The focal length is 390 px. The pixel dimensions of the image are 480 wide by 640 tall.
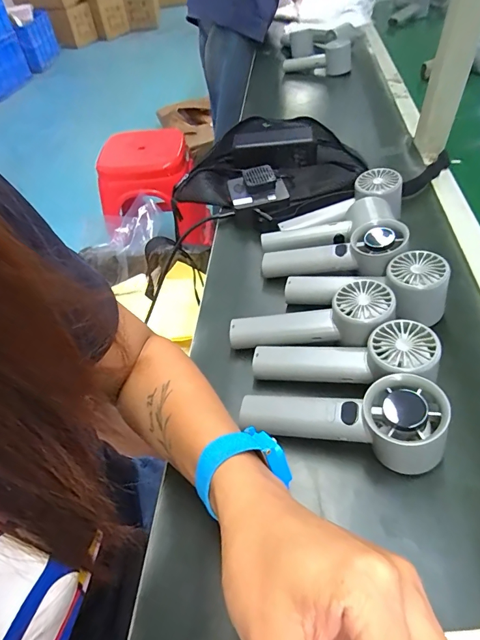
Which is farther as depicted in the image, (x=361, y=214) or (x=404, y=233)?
(x=361, y=214)

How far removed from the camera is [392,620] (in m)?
0.126

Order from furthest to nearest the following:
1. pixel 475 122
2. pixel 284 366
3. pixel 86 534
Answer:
pixel 475 122 > pixel 284 366 > pixel 86 534

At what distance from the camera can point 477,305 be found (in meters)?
0.390

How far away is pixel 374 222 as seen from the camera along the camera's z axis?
1.374 ft

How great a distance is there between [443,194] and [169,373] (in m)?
0.466

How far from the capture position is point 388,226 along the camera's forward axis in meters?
0.409

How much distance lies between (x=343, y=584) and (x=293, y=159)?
1.919 feet

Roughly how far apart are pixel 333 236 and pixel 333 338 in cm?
14.8

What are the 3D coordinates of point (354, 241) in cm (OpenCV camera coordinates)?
(12.5, -8.6, 41.7)

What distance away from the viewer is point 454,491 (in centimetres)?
29.2

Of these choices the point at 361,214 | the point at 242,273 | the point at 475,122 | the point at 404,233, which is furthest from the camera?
the point at 475,122

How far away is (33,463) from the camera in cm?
18.9

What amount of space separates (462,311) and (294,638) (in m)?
0.356

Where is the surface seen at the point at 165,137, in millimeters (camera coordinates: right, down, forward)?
(-268, -656, 1383)

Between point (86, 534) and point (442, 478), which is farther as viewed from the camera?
point (442, 478)

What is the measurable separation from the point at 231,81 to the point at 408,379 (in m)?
1.232

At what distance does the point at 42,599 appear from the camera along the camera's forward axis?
7.82 inches

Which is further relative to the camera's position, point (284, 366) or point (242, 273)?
point (242, 273)

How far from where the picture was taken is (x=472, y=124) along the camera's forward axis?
0.806 m

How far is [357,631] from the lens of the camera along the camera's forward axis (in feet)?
0.418

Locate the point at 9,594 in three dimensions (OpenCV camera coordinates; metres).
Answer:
(-0.111, 0.133, 0.186)

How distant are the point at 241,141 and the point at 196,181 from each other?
106mm
